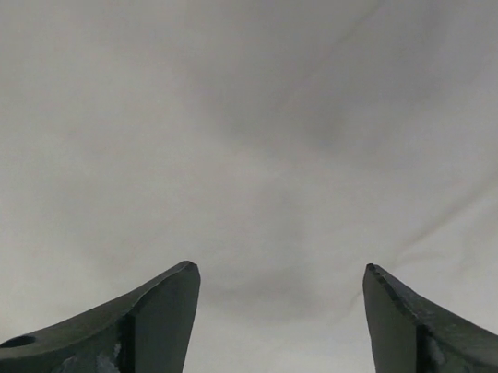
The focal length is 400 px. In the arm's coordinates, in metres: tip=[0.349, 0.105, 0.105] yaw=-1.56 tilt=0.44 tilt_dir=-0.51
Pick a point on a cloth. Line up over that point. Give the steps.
Cloth: pixel (284, 142)
Going straight down, the gripper lands at: (249, 178)
Error right in the image ≈ 0.020 m
Error up in the image ≈ 0.020 m
Image right, in the arm's axes = (cos(yaw), sin(yaw)) = (cos(-1.56), sin(-1.56)) = (0.011, -1.000)
Image up, in the arm's axes = (-sin(yaw), cos(yaw)) = (1.000, 0.011)
Move = error right · image right + error up · image up = 0.020 · (0.011, -1.000) + 0.020 · (1.000, 0.011) = (0.020, -0.020) m
Goal = tip + move = (0.349, 0.105) + (0.020, -0.020) = (0.369, 0.085) m
Distance to move = √(0.020² + (-0.020)²) = 0.028 m
Lined up before the move (within 0.02 m)? 0.028 ≥ 0.02, so no
